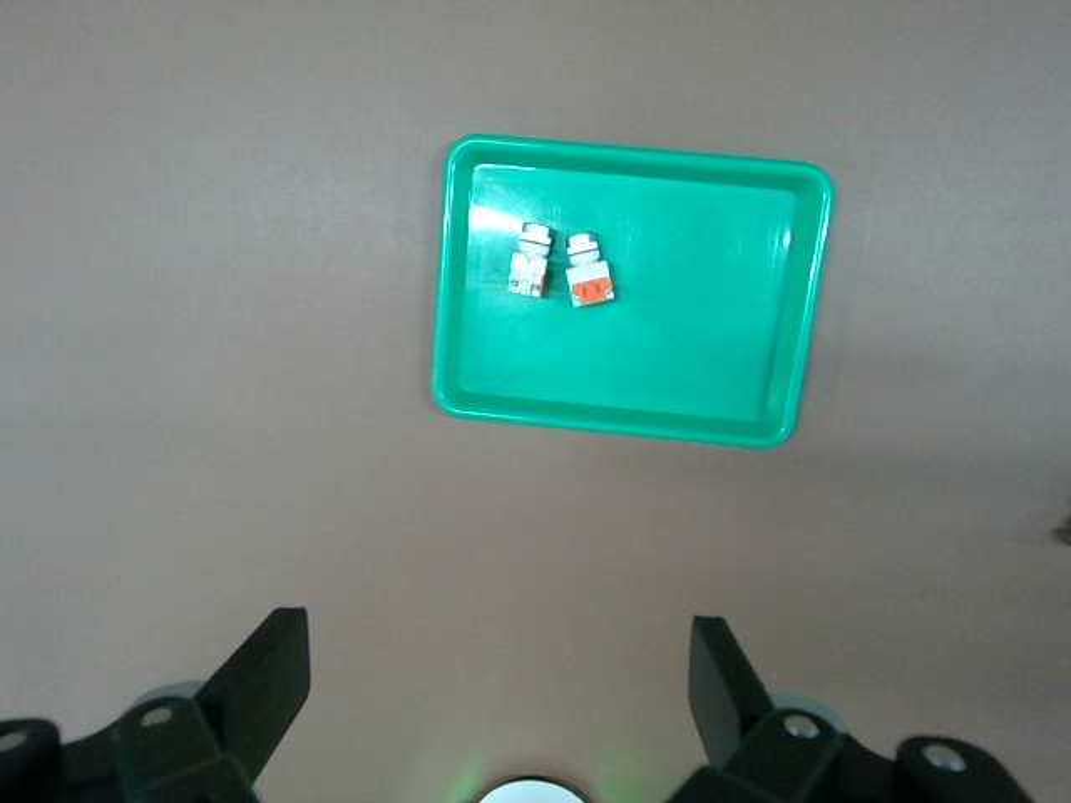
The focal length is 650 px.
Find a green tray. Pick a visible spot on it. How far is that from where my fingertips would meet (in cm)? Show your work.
Where the fingertips would meet: pixel (500, 653), depth ≈ 16.4 cm
Green tray: pixel (712, 241), depth ≈ 58.6 cm
Ahead = object depth - fingertip depth = 58.6 - 16.4 = 42.2 cm
Right of the fingertips ≈ 16.5 cm
Down from the fingertips ≈ -21.3 cm
Distance = √(ahead² + right² + down²) = √(42.2² + 16.5² + (-21.3)²) = 50.1 cm
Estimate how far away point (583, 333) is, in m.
0.610
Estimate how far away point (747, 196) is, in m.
0.576
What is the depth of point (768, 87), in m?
0.556
